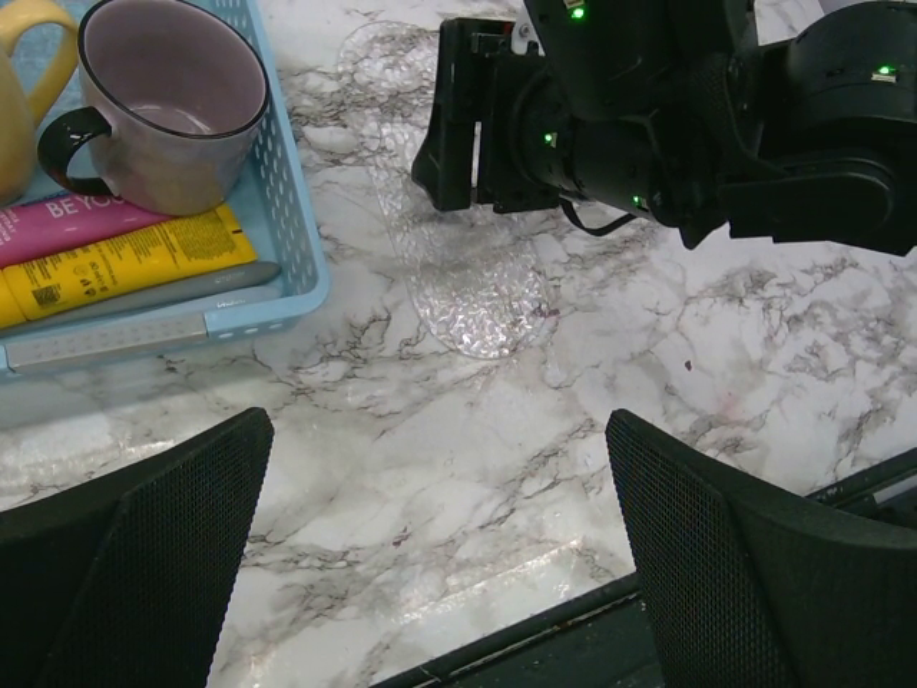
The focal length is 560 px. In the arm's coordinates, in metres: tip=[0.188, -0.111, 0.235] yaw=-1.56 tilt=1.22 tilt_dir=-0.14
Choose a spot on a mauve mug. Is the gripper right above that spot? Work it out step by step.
Mauve mug: pixel (172, 108)
Going straight down, the gripper lands at: (318, 487)
Offset right in the image: about -0.115 m
Offset up in the image: about 0.231 m
Image right, in the arm's axes = (cos(yaw), sin(yaw)) = (cos(-1.56), sin(-1.56)) = (0.011, -1.000)
Image up, in the arm's axes = (-sin(yaw), cos(yaw)) = (1.000, 0.011)
Move = offset right * image right + offset up * image up = -0.115 * (0.011, -1.000) + 0.231 * (1.000, 0.011) = (0.230, 0.118) m
Goal = tip + move = (0.188, -0.111) + (0.230, 0.118) = (0.418, 0.007) m
Distance to move = sqrt(0.230^2 + 0.118^2) = 0.259 m
Lined up (within 0.02 m)? 0.259 >= 0.02, so no
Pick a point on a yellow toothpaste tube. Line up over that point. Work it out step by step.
Yellow toothpaste tube: pixel (129, 265)
Going straight down, the gripper lands at: (318, 487)
Offset right in the image: about -0.120 m
Offset up in the image: about 0.117 m
Image right, in the arm's axes = (cos(yaw), sin(yaw)) = (cos(-1.56), sin(-1.56)) = (0.011, -1.000)
Image up, in the arm's axes = (-sin(yaw), cos(yaw)) = (1.000, 0.011)
Move = offset right * image right + offset up * image up = -0.120 * (0.011, -1.000) + 0.117 * (1.000, 0.011) = (0.116, 0.121) m
Goal = tip + move = (0.188, -0.111) + (0.116, 0.121) = (0.304, 0.010) m
Distance to move = sqrt(0.116^2 + 0.121^2) = 0.168 m
Already lined up (within 0.02 m)? 0.168 >= 0.02, so no
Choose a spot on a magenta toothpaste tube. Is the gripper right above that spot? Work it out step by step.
Magenta toothpaste tube: pixel (72, 222)
Going straight down, the gripper lands at: (318, 487)
Offset right in the image: about -0.152 m
Offset up in the image: about 0.138 m
Image right, in the arm's axes = (cos(yaw), sin(yaw)) = (cos(-1.56), sin(-1.56)) = (0.011, -1.000)
Image up, in the arm's axes = (-sin(yaw), cos(yaw)) = (1.000, 0.011)
Move = offset right * image right + offset up * image up = -0.152 * (0.011, -1.000) + 0.138 * (1.000, 0.011) = (0.136, 0.154) m
Goal = tip + move = (0.188, -0.111) + (0.136, 0.154) = (0.324, 0.043) m
Distance to move = sqrt(0.136^2 + 0.154^2) = 0.205 m
Lined up (within 0.02 m)? 0.205 >= 0.02, so no
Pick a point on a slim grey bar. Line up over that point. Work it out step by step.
Slim grey bar: pixel (158, 294)
Going straight down, the gripper lands at: (318, 487)
Offset right in the image: about -0.105 m
Offset up in the image: about 0.108 m
Image right, in the arm's axes = (cos(yaw), sin(yaw)) = (cos(-1.56), sin(-1.56)) = (0.011, -1.000)
Image up, in the arm's axes = (-sin(yaw), cos(yaw)) = (1.000, 0.011)
Move = offset right * image right + offset up * image up = -0.105 * (0.011, -1.000) + 0.108 * (1.000, 0.011) = (0.107, 0.106) m
Goal = tip + move = (0.188, -0.111) + (0.107, 0.106) = (0.295, -0.005) m
Distance to move = sqrt(0.107^2 + 0.106^2) = 0.151 m
Already lined up (within 0.02 m)? 0.151 >= 0.02, so no
